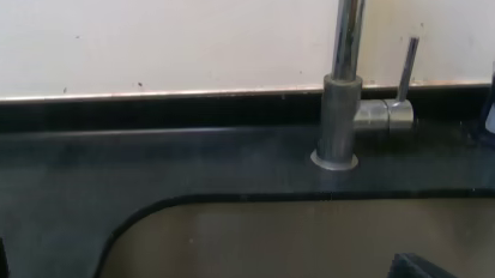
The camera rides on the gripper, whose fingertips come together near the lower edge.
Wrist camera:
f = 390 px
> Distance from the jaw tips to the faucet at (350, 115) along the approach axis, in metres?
0.274 m.
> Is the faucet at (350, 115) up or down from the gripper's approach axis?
The gripper should go down.
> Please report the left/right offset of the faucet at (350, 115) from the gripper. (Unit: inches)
Approximately 5.7 in right.
